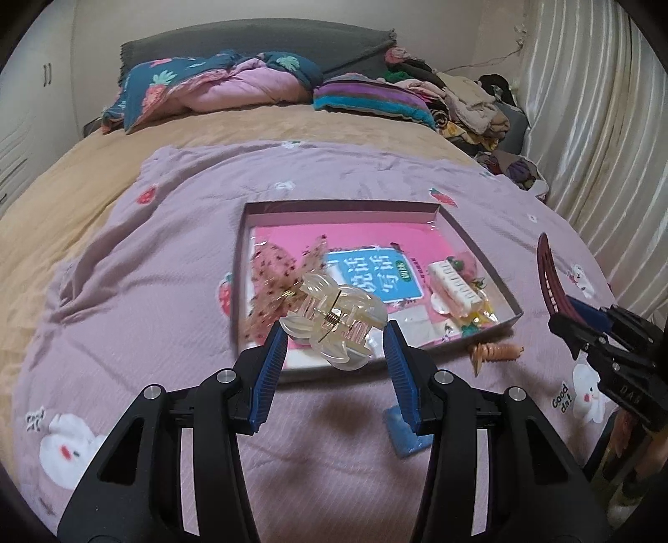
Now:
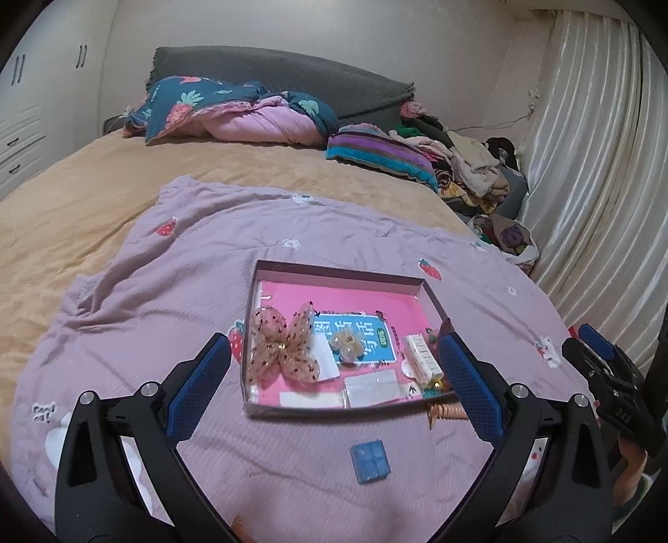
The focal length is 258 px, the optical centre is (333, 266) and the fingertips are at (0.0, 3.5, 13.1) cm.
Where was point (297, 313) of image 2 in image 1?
[308, 251]
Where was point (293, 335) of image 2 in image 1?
[301, 279]
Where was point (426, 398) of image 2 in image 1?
[466, 337]
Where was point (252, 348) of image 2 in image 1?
[250, 299]
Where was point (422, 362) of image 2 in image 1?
[456, 291]
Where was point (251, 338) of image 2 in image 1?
[247, 289]
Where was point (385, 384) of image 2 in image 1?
[416, 325]
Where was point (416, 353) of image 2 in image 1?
[447, 282]
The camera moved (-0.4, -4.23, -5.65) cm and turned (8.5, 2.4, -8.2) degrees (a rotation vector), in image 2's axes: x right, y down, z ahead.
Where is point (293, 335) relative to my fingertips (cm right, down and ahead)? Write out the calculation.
Same point in image 1: (301, 279)
Lens distortion: too large to triangulate
Depth ≈ 28.7 cm
Right of the camera ≈ -4.6 cm
Down from the camera ≈ 8.0 cm
From the fingertips = (right, down, depth) - fingertips = (-4.6, 8.0, 28.7) - (0.0, 3.5, 13.1) = (-4.6, 4.5, 15.6) cm
Would closing now pinch that exact spot? no
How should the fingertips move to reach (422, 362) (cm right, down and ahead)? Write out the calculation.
Same point in image 1: (456, 291)
Lens distortion: small
Without the rotation = (456, 291) rotated by (-8.5, -2.4, 8.2) degrees = (439, 346)
Disparity in x = 439 - 422 = 17 px
Pixels from centre = 439 - 333 = 106 px
Depth = (focal length × move right - pixels from centre × move ahead) / disparity = (258 × (-0.4) - 106 × (-5.65)) / 17 = (-103.2 - (-598.9)) / 17 = 495.7 / 17 = 29.2 cm
Right of the camera ≈ 11.0 cm
Down from the camera ≈ 12.0 cm
From the fingertips = (right, down, depth) - fingertips = (11.0, 12.0, 29.2) - (0.0, 3.5, 13.1) = (11.0, 8.5, 16.1) cm
Would closing now pinch that exact spot? no
